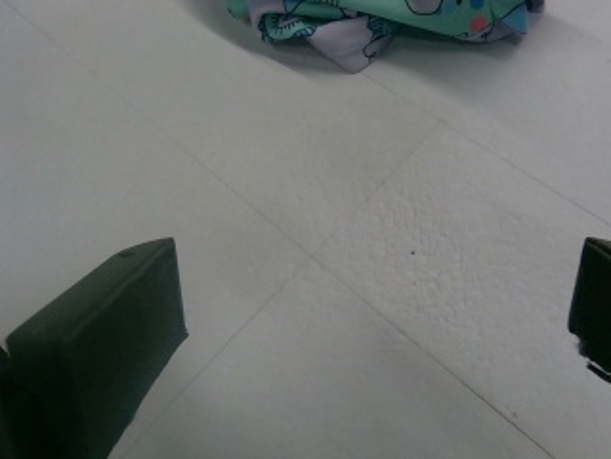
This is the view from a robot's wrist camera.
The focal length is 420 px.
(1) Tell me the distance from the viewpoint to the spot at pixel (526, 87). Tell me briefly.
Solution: Looks like 201 mm.
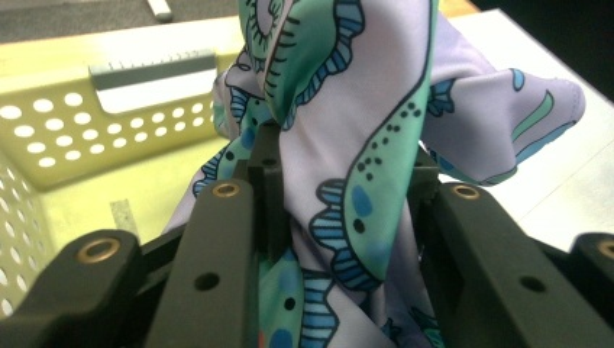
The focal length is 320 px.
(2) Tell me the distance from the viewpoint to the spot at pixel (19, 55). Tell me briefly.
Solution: Looks like 299 mm.
